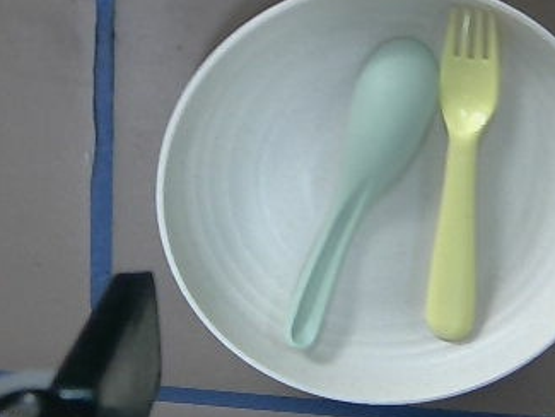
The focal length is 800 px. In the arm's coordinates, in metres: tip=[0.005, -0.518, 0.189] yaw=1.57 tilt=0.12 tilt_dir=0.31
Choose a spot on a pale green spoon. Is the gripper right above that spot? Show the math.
Pale green spoon: at (395, 99)
Where the gripper would land: (358, 44)
Offset right in the image ~ 0.014 m
Offset up in the image ~ -0.020 m
Image right, in the arm's axes = (cos(yaw), sin(yaw)) = (cos(1.57), sin(1.57)) = (0.001, 1.000)
Image up, in the arm's axes = (-sin(yaw), cos(yaw)) = (-1.000, 0.001)
Move = offset right * image right + offset up * image up = 0.014 * (0.001, 1.000) + (-0.020) * (-1.000, 0.001) = (0.020, 0.014) m
New position = tip + move = (0.005, -0.518) + (0.020, 0.014) = (0.025, -0.504) m
Length of the move = sqrt(0.020**2 + 0.014**2) = 0.024 m
Lined up (within 0.02 m)? 0.024 >= 0.02, so no
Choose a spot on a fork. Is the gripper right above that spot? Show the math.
Fork: at (467, 79)
Where the gripper would land: (358, 44)
Offset right in the image ~ 0.045 m
Offset up in the image ~ -0.014 m
Image right, in the arm's axes = (cos(yaw), sin(yaw)) = (cos(1.57), sin(1.57)) = (0.001, 1.000)
Image up, in the arm's axes = (-sin(yaw), cos(yaw)) = (-1.000, 0.001)
Move = offset right * image right + offset up * image up = 0.045 * (0.001, 1.000) + (-0.014) * (-1.000, 0.001) = (0.014, 0.045) m
New position = tip + move = (0.005, -0.518) + (0.014, 0.045) = (0.019, -0.473) m
Length of the move = sqrt(0.014**2 + 0.045**2) = 0.047 m
Lined up (within 0.02 m)? 0.047 >= 0.02, so no
